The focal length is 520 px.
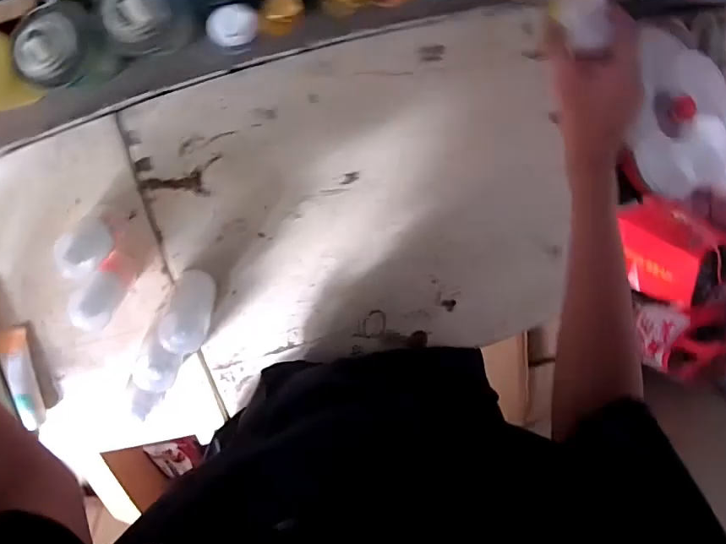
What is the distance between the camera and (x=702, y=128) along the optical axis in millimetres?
703

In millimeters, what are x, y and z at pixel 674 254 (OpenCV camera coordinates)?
(787, -28, 1134)

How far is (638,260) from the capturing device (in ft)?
3.934

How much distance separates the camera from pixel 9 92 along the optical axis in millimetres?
292

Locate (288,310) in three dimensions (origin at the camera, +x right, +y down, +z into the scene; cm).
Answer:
(-8.0, 4.3, 56.4)

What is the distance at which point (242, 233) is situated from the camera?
1.726 feet

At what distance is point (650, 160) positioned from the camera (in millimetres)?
718

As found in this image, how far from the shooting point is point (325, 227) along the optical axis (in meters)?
0.539

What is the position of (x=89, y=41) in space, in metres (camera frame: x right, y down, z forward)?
(-0.179, -0.153, 0.287)

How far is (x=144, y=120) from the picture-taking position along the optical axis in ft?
1.551

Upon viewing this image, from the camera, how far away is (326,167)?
51.9cm

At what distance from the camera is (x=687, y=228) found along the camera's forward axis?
3.877ft

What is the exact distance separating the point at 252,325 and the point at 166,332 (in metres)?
0.135

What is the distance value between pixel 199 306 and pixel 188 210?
10.5 cm

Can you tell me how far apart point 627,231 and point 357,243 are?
105.0cm
